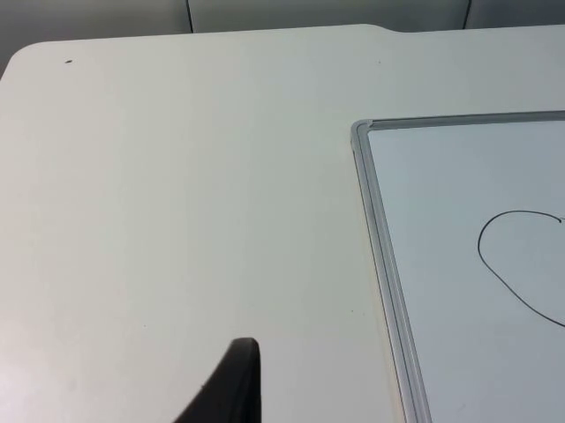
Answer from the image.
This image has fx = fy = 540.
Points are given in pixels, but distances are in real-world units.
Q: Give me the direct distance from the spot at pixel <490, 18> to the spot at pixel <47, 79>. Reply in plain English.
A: Between the spot at pixel <490, 18> and the spot at pixel <47, 79>, the distance is 619 mm.
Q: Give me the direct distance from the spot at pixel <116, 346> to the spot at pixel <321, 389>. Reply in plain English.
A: Between the spot at pixel <116, 346> and the spot at pixel <321, 389>, the distance is 165 mm.
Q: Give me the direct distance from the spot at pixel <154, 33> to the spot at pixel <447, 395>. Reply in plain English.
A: Between the spot at pixel <154, 33> and the spot at pixel <447, 395>, the distance is 655 mm.
